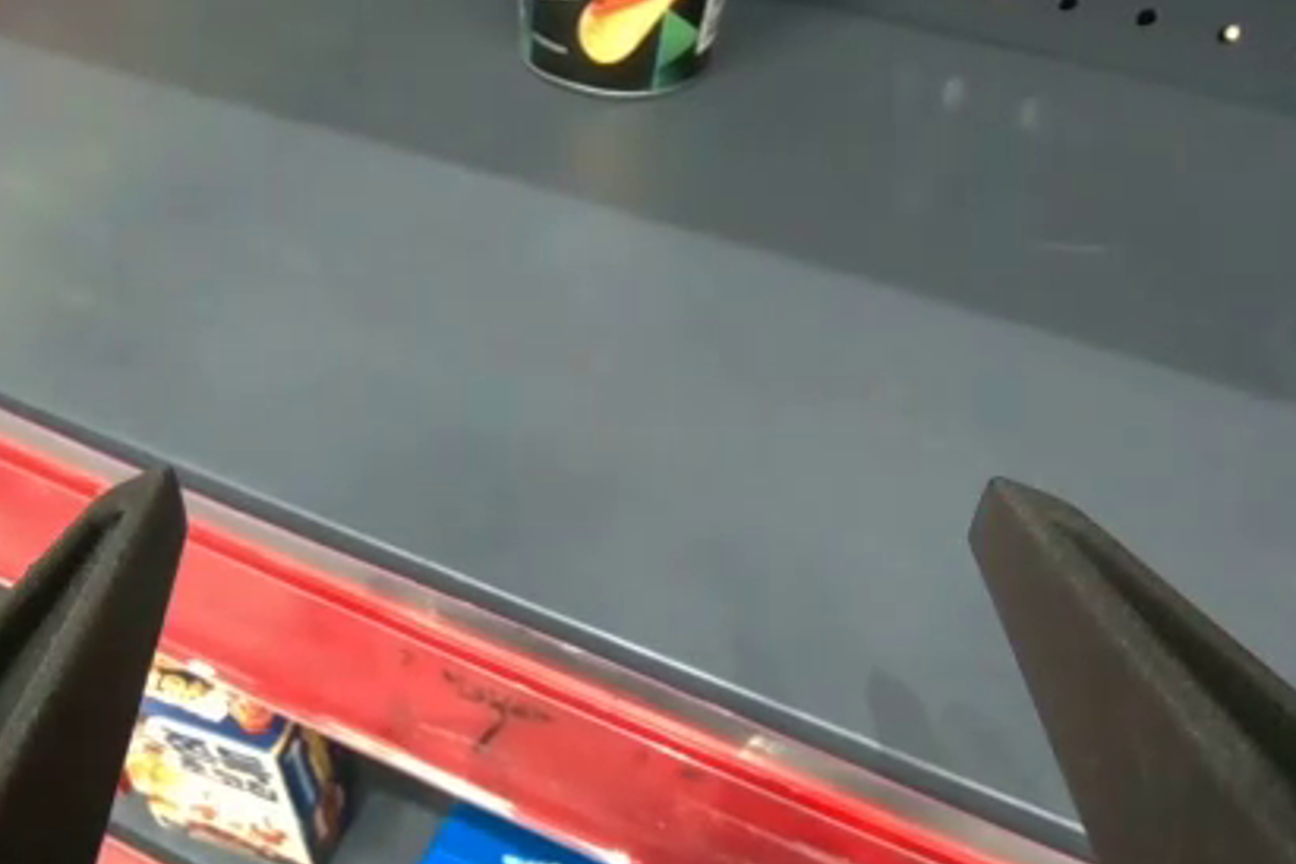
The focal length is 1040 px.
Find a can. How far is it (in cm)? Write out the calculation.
Location: (619, 23)
Edges: (525, 34), (714, 34)
Size in the image = 714 - 525 = 189 px
Real size: about 5.9 cm
Distance = focal length * real size / size in the image = 1040 * 5.9 / 189 = 32.5 cm
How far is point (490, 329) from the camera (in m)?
0.25
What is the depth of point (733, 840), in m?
0.20
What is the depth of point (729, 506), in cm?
22.2
